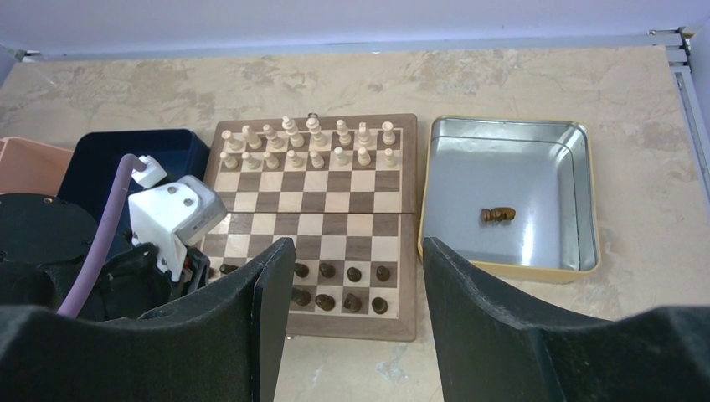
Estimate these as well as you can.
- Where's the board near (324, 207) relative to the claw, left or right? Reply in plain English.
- Hmm, left.
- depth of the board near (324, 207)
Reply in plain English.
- About 45.5 centimeters.
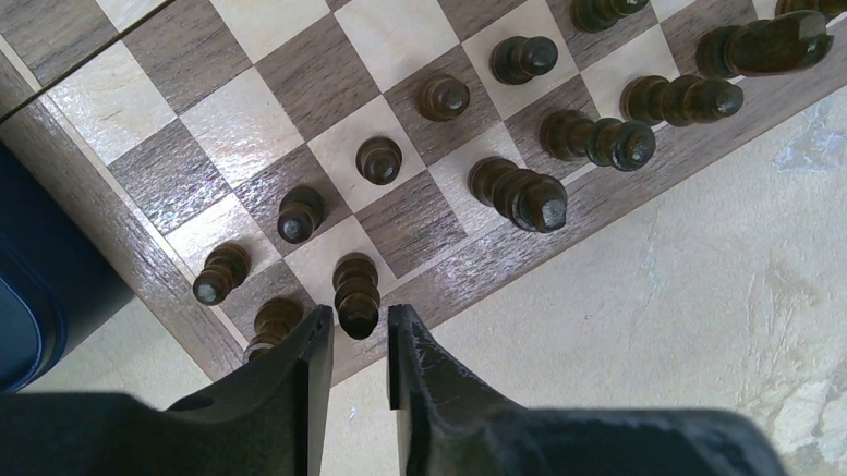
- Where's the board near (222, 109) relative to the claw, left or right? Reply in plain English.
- Hmm, left.
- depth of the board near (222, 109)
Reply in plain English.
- About 15.5 centimeters.
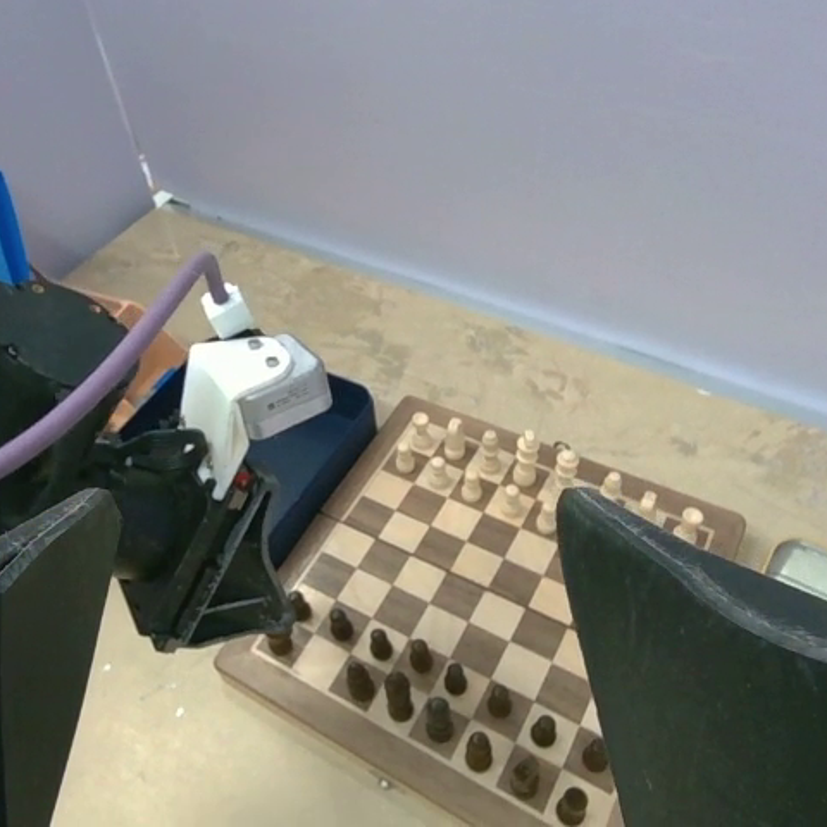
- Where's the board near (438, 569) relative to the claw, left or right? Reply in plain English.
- Hmm, right.
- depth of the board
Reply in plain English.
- About 55.3 centimeters.
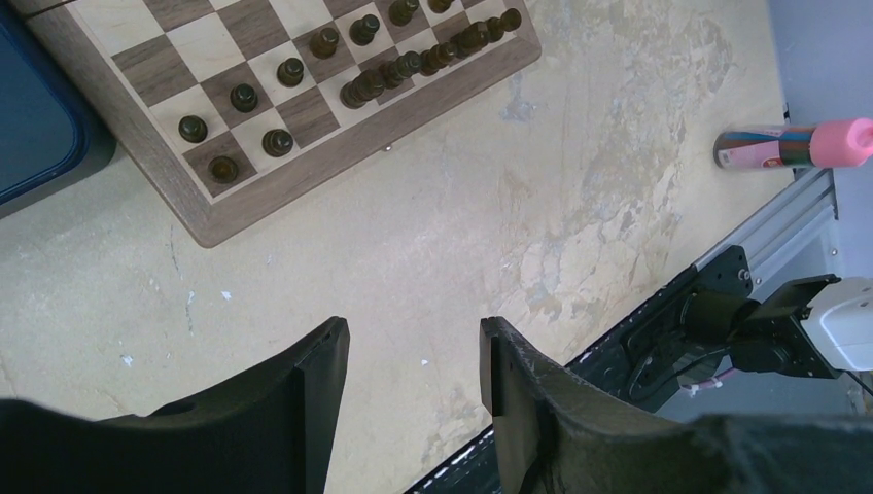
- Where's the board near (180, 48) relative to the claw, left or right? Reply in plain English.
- Hmm, left.
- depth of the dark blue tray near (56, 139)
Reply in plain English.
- About 20.8 centimeters.
